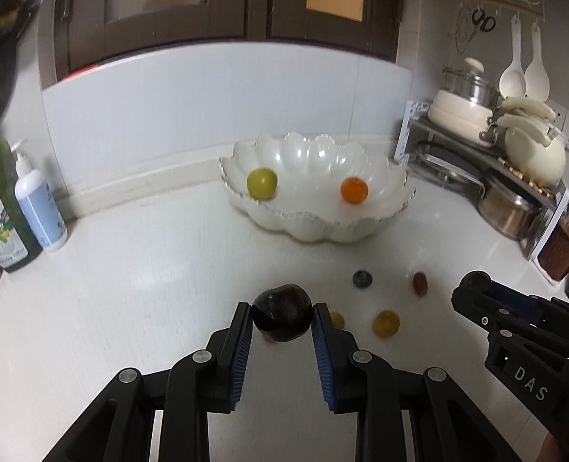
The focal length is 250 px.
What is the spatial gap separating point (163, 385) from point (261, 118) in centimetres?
44.8

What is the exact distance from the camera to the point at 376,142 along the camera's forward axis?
561 millimetres

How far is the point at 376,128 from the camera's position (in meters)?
0.551

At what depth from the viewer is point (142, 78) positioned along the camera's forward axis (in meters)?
0.293

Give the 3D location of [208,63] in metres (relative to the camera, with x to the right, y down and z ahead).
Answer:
(-0.120, -0.271, 0.327)

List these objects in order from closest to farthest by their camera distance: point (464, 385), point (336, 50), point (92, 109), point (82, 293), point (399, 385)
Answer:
point (399, 385), point (464, 385), point (82, 293), point (92, 109), point (336, 50)

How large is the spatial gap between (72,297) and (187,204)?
0.760ft

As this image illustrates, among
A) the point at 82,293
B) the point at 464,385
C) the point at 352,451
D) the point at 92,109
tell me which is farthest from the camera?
the point at 92,109

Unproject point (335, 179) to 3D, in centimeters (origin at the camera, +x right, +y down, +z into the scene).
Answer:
(9.3, -9.4, 44.5)

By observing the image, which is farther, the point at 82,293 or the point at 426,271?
the point at 426,271

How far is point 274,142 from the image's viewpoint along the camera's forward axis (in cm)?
44.4

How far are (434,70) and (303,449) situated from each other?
2.664 ft

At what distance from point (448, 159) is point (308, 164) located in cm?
40.3

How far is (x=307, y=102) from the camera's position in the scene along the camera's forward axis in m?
0.445

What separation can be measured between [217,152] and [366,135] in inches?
13.83

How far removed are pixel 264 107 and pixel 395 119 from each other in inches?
13.87

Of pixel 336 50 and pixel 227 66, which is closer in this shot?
pixel 227 66

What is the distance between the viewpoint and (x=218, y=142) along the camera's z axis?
423 millimetres

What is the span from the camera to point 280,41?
398 millimetres

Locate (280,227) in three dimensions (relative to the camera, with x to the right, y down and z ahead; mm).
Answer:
(-5, -4, 291)

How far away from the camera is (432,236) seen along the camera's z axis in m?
0.355

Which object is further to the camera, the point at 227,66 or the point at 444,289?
the point at 227,66

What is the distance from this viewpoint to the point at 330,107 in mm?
470
